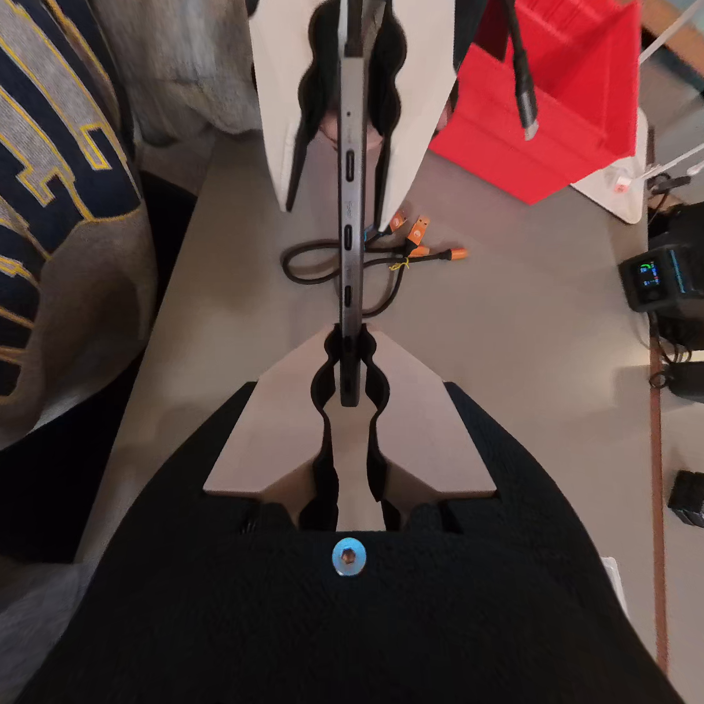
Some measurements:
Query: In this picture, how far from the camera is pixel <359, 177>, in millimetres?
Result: 96
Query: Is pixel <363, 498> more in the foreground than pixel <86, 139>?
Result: no
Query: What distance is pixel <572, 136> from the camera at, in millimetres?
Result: 273
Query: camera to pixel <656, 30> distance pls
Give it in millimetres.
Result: 495
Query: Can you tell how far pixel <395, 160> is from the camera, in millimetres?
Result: 103
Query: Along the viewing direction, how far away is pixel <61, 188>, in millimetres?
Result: 176
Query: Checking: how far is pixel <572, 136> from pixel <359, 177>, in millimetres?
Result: 303
